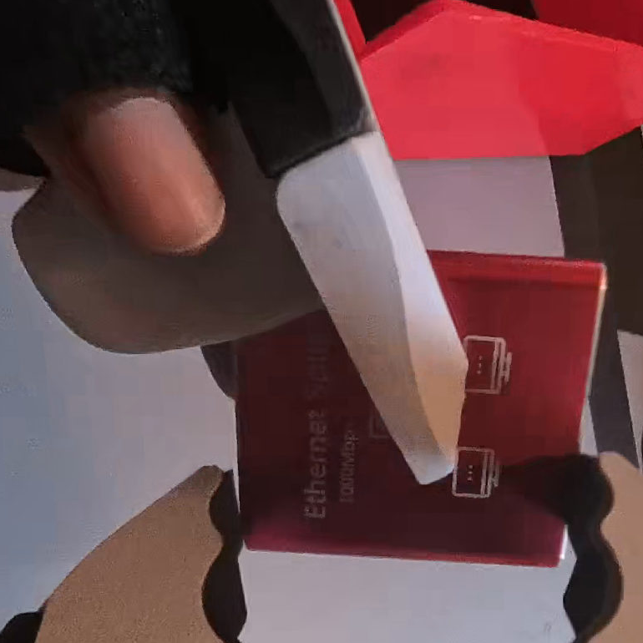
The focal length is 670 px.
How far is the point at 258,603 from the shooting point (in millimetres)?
210

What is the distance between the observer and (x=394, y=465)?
0.119m

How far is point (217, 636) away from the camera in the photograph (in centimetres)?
8.0

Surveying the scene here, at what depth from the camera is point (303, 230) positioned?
0.315 feet

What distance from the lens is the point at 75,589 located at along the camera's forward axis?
0.302ft

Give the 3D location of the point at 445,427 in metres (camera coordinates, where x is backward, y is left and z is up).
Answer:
(-0.109, -0.021, -0.018)

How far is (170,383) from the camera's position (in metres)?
0.223

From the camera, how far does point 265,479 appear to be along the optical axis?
0.123 meters

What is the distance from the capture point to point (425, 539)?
11.9 centimetres

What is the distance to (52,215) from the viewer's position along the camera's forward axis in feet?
0.361
